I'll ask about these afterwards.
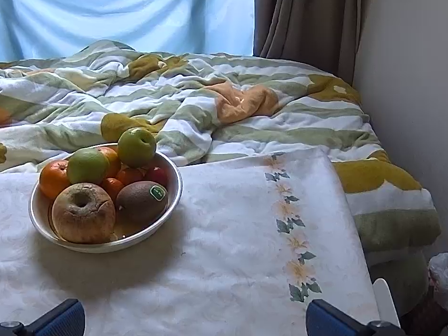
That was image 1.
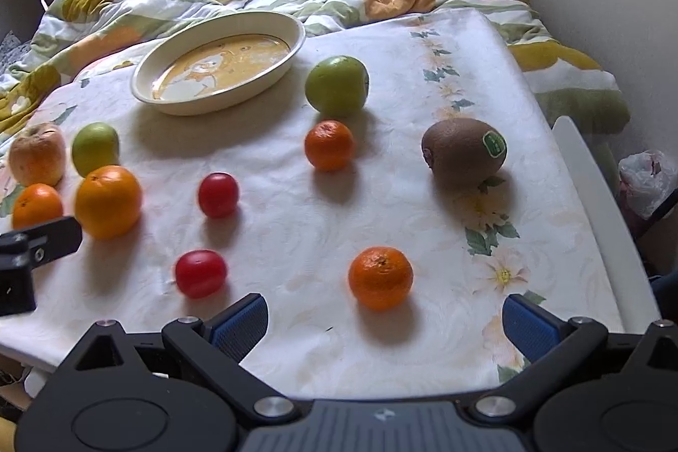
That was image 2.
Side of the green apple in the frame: left.
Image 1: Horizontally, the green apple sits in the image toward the left.
